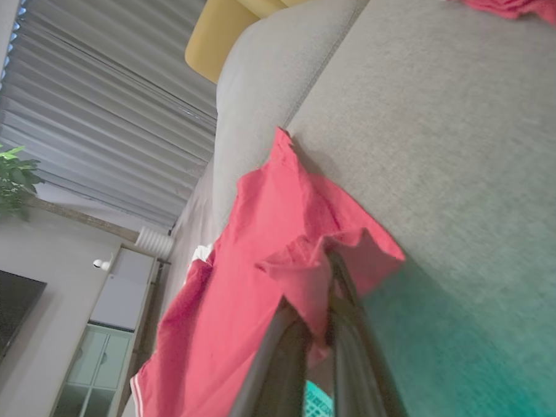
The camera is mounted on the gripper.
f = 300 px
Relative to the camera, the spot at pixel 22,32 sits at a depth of 120.6 inches.
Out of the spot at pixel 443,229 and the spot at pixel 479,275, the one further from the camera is the spot at pixel 443,229.
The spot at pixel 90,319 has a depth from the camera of 88.6 inches.
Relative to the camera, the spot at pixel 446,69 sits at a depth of 6.4 inches.
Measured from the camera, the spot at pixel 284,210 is 9.5 inches away.
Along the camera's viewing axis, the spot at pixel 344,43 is 13.9 inches out.
